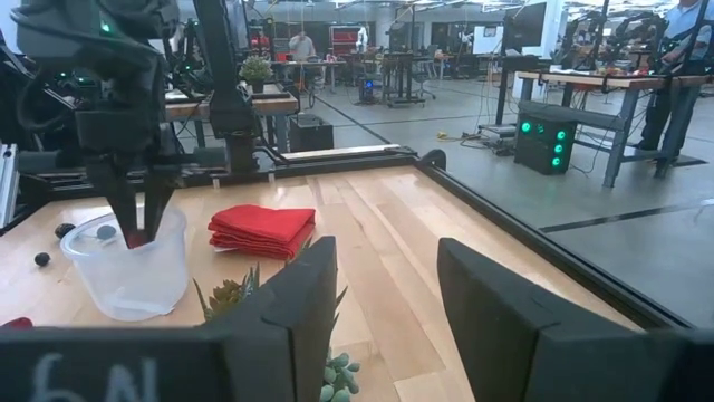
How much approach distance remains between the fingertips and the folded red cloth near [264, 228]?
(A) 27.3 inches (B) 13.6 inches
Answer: B
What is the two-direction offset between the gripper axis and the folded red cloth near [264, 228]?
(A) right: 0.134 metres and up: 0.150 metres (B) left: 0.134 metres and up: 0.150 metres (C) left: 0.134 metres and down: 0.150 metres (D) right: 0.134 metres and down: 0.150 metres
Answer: C
